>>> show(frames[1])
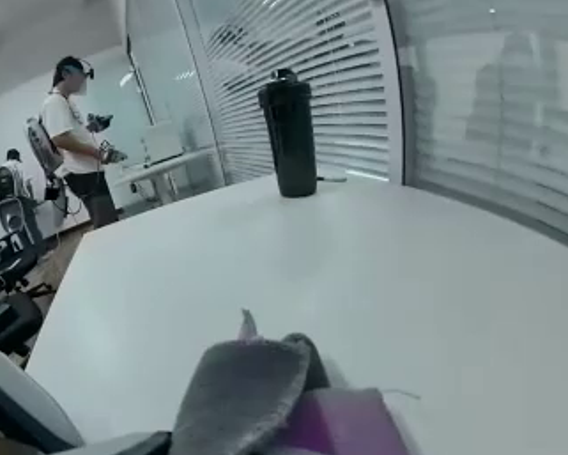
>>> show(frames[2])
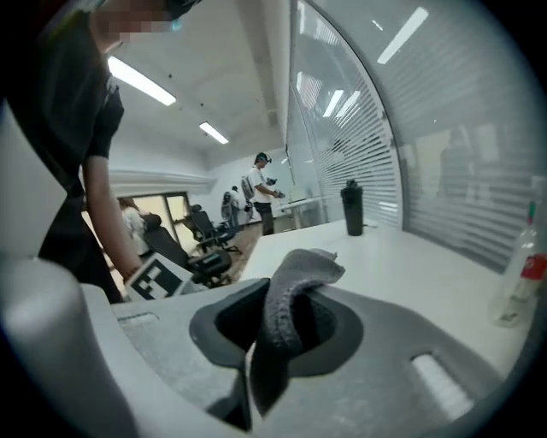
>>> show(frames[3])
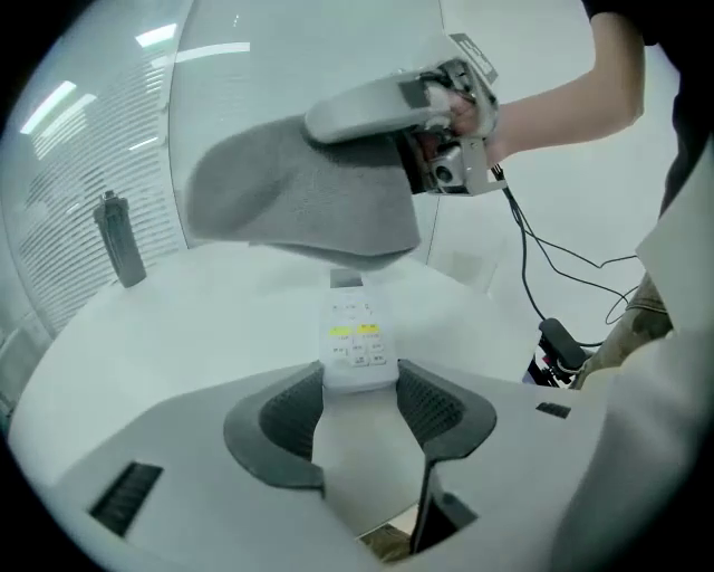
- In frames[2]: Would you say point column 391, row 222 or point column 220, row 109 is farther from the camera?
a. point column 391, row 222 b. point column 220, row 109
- b
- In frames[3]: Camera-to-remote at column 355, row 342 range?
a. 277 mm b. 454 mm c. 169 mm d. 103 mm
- d
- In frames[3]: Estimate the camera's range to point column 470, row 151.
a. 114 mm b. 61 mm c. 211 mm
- a
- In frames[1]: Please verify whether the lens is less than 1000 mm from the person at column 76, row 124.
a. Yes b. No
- b
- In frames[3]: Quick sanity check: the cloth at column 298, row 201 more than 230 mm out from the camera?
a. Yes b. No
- b
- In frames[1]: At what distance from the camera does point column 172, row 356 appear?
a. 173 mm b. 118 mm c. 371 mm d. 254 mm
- a
